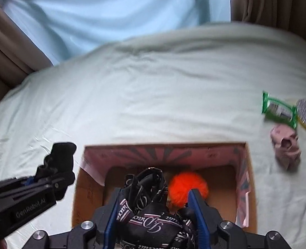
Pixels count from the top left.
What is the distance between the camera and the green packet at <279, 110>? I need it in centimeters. 33.0 centimeters
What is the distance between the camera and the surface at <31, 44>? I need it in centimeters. 77.9 centimeters
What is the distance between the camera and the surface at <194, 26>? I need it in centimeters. 58.1 centimeters
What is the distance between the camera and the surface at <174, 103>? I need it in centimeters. 45.0 centimeters
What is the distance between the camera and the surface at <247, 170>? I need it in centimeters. 23.3 centimeters
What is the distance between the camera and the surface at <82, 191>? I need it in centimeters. 29.1 centimeters
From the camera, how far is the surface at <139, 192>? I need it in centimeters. 10.6 centimeters
